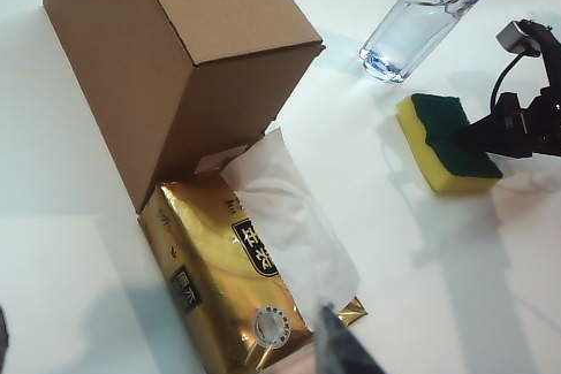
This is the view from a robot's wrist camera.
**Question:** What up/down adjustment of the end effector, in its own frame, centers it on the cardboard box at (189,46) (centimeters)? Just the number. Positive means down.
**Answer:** 2.2

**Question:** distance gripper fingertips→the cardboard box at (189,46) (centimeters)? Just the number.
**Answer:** 19.5

